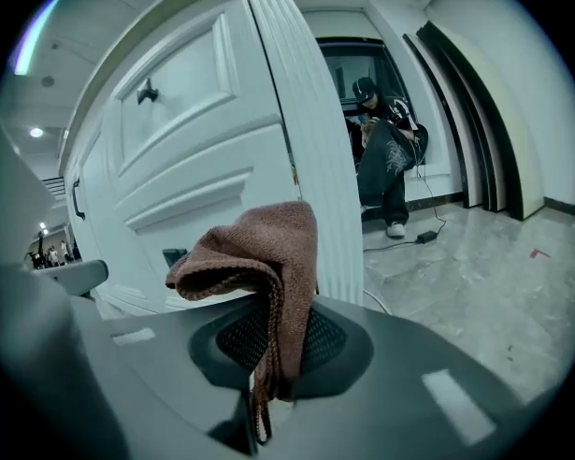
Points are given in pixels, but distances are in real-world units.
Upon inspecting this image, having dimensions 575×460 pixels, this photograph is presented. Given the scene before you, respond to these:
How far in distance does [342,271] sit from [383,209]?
0.800m

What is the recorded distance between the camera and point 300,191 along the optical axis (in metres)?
0.113

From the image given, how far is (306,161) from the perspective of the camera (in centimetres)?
10.5

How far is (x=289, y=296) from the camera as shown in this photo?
7.9 cm

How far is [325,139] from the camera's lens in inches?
3.85

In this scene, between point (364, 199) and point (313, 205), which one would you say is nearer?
point (313, 205)

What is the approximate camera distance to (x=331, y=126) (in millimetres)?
94

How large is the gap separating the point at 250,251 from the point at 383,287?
21.04 inches

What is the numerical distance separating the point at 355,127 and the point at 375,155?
2.883ft

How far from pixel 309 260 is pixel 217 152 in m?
0.117

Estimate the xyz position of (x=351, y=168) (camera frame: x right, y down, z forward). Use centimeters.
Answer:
(5.2, -5.0, 10.3)

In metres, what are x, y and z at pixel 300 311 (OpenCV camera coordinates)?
(0.008, 0.050, 0.079)

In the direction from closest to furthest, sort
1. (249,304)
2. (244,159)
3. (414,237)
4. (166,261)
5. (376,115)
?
(249,304) → (244,159) → (166,261) → (414,237) → (376,115)

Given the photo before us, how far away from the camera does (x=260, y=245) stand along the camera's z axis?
0.079 m

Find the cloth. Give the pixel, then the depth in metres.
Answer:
(263, 251), 0.079 metres

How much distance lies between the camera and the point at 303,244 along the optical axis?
85 millimetres

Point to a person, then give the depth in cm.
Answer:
(384, 147), 55.5 cm

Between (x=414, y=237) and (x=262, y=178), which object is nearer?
(x=262, y=178)

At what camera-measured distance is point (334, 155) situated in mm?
101
